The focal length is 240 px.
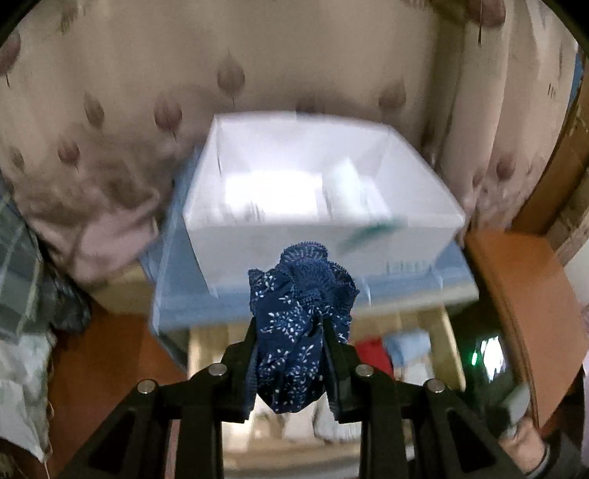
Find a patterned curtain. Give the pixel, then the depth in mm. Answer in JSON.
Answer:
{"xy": [177, 88], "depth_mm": 342}

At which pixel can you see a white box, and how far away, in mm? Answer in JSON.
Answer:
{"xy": [321, 194], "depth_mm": 396}

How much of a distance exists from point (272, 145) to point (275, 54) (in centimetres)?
16.6

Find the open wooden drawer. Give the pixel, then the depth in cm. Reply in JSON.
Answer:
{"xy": [450, 342], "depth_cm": 31.7}

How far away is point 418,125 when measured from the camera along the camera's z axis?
1.413 feet

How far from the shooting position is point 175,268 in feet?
0.897

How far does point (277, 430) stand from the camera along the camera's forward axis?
0.888ft

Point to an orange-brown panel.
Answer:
[528, 322]

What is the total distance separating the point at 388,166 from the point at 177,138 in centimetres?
43.0

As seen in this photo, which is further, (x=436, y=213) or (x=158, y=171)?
(x=158, y=171)

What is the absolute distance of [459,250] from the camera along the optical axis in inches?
13.71

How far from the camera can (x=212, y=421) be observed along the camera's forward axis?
4.9 cm

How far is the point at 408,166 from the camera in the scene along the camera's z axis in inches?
13.52

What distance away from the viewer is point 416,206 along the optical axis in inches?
12.85

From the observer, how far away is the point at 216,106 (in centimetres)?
39.8

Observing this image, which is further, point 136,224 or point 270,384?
point 136,224

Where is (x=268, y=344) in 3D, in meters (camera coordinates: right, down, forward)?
(-0.011, 0.045, 0.095)

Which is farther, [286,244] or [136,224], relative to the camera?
[136,224]

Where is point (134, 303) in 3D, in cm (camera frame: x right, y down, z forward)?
(-48.9, 18.6, 59.0)

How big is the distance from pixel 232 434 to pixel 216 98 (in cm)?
57.1

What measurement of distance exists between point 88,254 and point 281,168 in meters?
0.554
